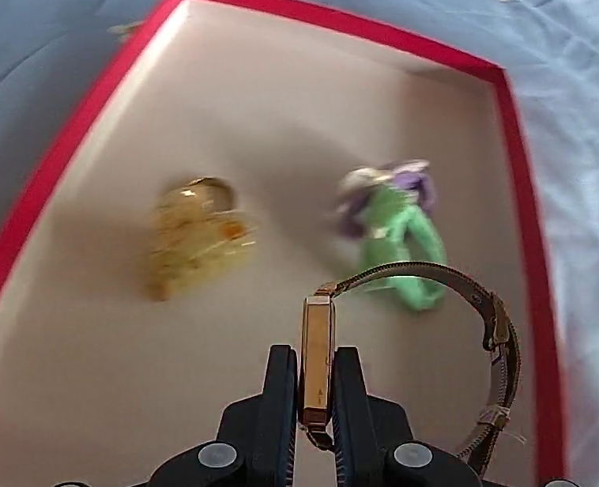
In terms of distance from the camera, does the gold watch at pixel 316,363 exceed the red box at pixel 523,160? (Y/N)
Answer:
N.
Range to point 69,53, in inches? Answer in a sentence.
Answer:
Seen from the camera, point 69,53 lies at a depth of 9.5 inches.
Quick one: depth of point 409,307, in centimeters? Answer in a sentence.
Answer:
From where the picture was taken, point 409,307 is about 19.9 centimeters away.
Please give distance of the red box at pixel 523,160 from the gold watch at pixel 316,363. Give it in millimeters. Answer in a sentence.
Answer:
The distance from the red box at pixel 523,160 to the gold watch at pixel 316,363 is 180 millimeters.
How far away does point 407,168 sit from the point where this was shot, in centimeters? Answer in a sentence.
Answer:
The camera is separated from point 407,168 by 21.5 centimeters.
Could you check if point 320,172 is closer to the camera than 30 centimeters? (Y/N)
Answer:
Y.
